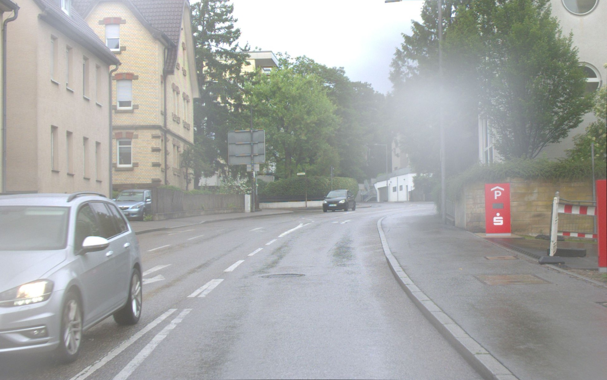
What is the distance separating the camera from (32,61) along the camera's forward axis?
34713mm

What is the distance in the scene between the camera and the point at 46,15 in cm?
3478

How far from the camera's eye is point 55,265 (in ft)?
30.8

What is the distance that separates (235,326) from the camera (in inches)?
460

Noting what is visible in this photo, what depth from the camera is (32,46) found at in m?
34.8

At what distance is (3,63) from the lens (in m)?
30.4

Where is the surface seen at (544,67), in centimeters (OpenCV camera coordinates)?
(704, -341, 3145)

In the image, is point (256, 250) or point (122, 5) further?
point (122, 5)

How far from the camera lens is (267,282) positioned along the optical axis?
56.3 ft

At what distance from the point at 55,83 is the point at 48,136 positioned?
1950mm

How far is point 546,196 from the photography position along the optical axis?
3031 centimetres

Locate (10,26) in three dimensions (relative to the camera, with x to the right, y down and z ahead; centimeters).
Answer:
(-836, -454, 3107)

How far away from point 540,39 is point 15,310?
25254mm

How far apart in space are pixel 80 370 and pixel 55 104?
27.4 metres

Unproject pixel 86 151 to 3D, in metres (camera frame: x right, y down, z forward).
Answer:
(-7.81, -1.23, 39.31)

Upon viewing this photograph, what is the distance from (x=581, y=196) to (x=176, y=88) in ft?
107

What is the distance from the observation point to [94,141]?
4103cm

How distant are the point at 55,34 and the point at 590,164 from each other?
17.6 metres

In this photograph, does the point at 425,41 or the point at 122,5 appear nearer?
the point at 425,41

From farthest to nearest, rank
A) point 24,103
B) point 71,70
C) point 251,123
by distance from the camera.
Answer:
point 251,123 > point 71,70 > point 24,103

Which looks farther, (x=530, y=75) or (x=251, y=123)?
(x=251, y=123)

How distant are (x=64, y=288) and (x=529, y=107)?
2511cm

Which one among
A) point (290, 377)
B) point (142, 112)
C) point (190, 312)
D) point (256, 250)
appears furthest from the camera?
point (142, 112)
